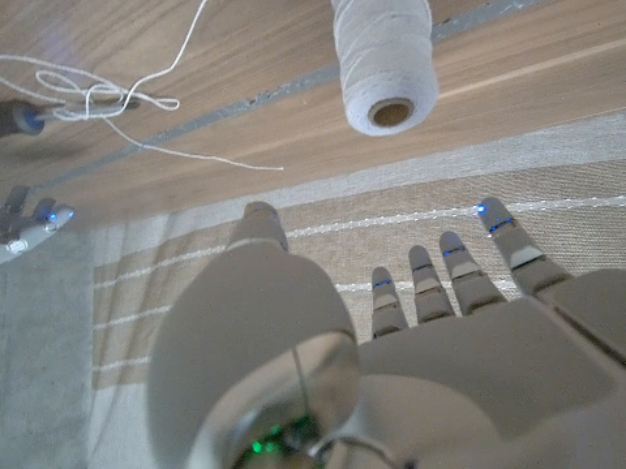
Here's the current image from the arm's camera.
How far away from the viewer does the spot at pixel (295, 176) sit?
Around 54.6 cm.
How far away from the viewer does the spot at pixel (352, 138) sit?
Around 40.9 cm.
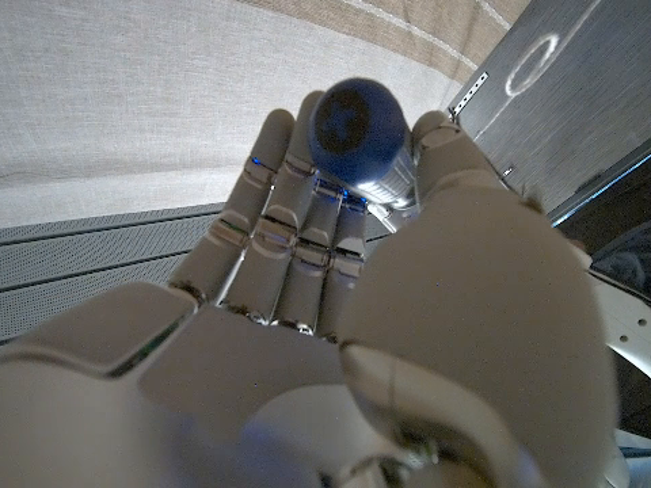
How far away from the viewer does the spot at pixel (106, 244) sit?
Around 127.8 cm.
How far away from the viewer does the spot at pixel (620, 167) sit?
Around 156.5 cm.
